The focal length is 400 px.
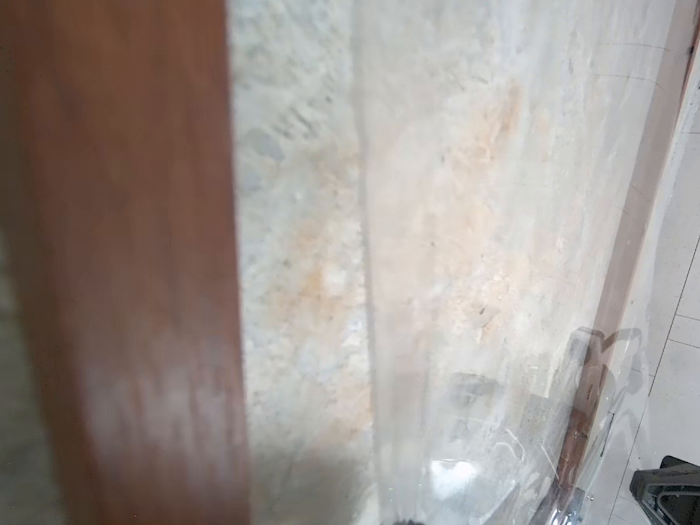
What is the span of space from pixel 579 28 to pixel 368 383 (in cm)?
12.8

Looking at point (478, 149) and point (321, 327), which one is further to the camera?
point (478, 149)

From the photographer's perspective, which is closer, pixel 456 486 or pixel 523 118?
pixel 523 118

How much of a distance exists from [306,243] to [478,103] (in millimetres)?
58

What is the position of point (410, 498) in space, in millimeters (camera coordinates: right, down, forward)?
(19, 68, 114)

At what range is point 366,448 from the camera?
90 mm

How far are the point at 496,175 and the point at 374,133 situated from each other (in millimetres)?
53

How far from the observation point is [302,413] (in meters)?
0.073

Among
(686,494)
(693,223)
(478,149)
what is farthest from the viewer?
(693,223)

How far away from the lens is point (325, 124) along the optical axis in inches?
2.51

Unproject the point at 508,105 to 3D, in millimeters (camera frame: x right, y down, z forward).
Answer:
(43, -39, 106)

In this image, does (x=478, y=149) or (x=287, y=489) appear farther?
(x=478, y=149)

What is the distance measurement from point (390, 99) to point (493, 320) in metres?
0.085

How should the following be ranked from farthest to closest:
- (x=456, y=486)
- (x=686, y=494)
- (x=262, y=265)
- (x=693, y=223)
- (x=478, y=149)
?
(x=693, y=223)
(x=686, y=494)
(x=456, y=486)
(x=478, y=149)
(x=262, y=265)

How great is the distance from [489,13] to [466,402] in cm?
10.5

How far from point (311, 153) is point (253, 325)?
0.026 meters

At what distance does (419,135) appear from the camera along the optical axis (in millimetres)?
81

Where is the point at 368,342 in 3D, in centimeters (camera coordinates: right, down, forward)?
(0.4, 1.6, 8.3)

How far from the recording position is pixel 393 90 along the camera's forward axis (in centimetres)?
7.3

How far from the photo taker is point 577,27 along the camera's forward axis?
129 mm

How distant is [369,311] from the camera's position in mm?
81

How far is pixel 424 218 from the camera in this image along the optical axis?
8.9cm

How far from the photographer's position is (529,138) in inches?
4.77
